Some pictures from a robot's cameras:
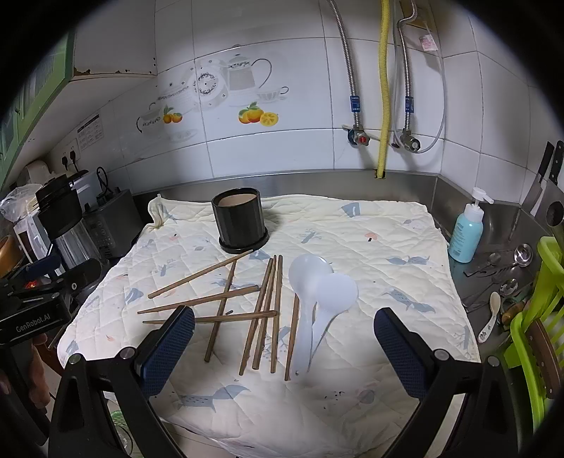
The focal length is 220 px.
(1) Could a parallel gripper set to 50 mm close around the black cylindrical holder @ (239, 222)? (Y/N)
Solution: N
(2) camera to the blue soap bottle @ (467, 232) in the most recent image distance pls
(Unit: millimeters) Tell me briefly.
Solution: The depth is 323 mm.
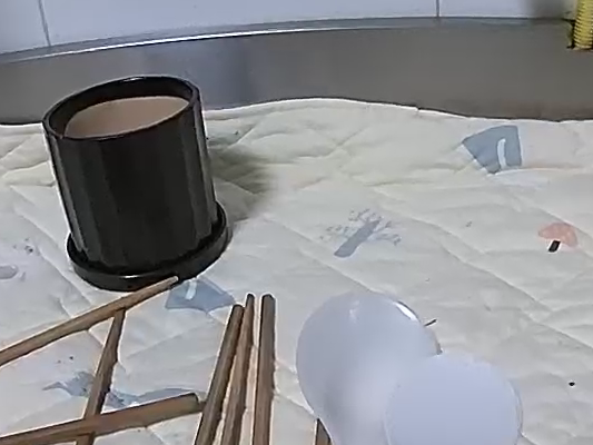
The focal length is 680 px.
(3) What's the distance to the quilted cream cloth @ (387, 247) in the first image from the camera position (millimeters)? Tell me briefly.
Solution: 417 mm from the camera.
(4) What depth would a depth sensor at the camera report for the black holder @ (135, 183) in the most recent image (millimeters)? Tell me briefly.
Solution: I'd say 407 mm.
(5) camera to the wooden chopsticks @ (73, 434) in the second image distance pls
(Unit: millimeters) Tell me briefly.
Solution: It's roughly 344 mm from the lens.
